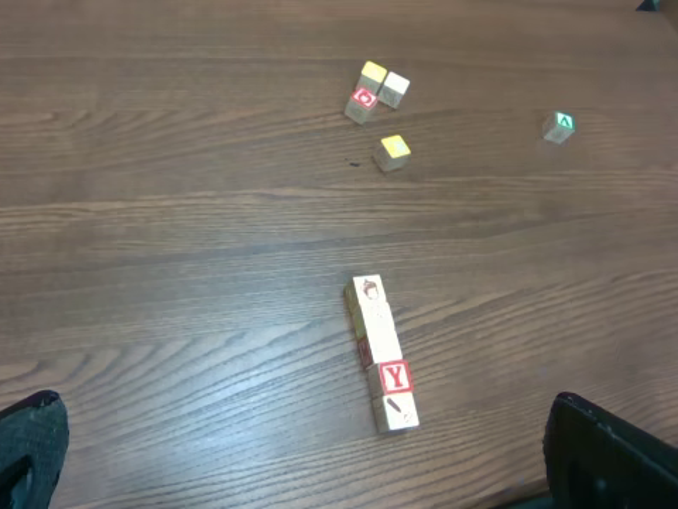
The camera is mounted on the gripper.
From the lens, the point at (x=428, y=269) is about 0.542 m away.
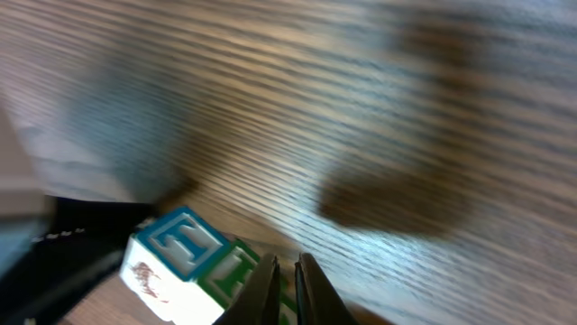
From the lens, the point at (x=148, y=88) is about 0.126 m away.
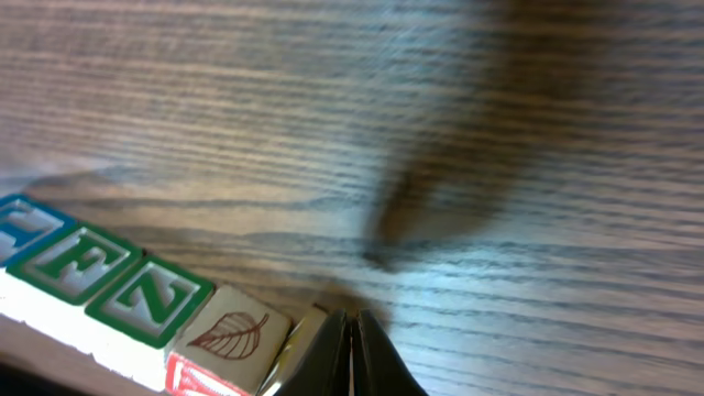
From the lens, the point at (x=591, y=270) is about 0.085 m away.
